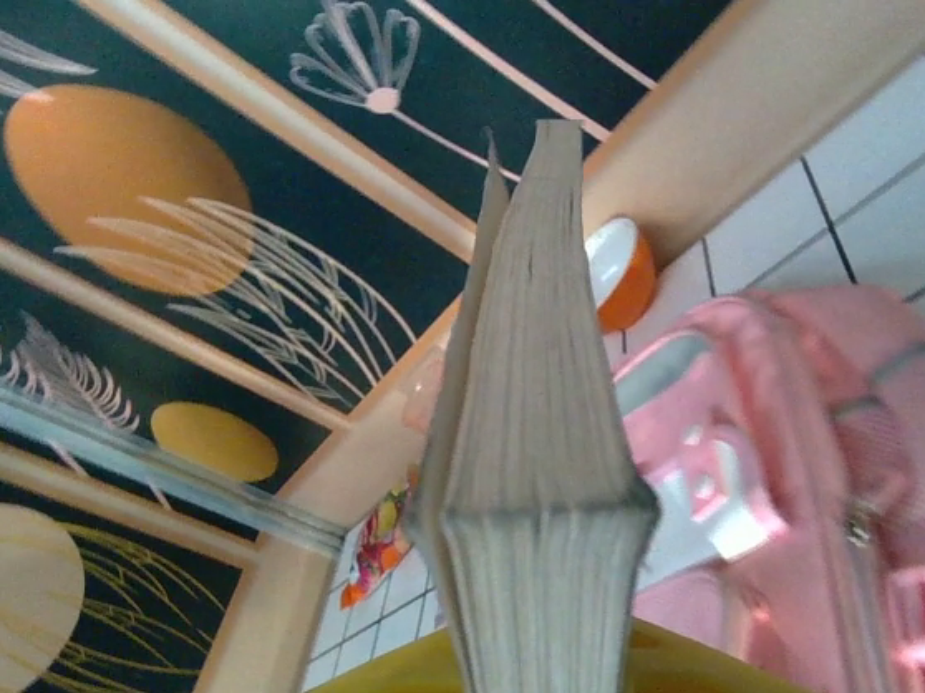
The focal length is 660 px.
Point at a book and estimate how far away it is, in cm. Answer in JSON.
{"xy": [532, 514], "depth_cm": 4.7}
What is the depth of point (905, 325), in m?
0.299
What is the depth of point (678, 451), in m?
0.367
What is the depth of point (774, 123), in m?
0.526
